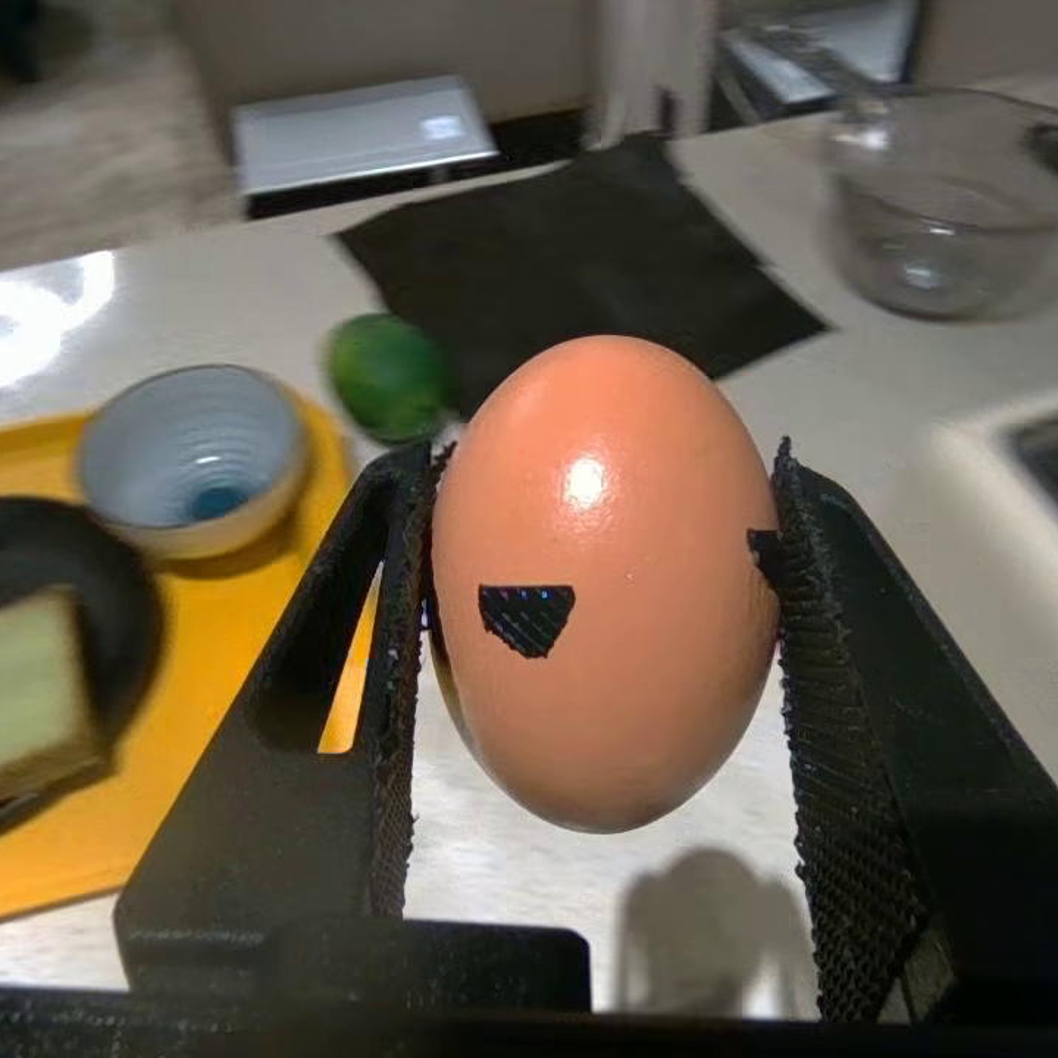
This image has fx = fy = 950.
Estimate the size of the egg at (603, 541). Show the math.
Real size ≈ 5.6 cm
Edges: (603, 337), (603, 830)
Size in the image = 830 - 337 = 493 px
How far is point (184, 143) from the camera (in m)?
2.360
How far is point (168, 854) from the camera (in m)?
0.070
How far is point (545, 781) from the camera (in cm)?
10.5
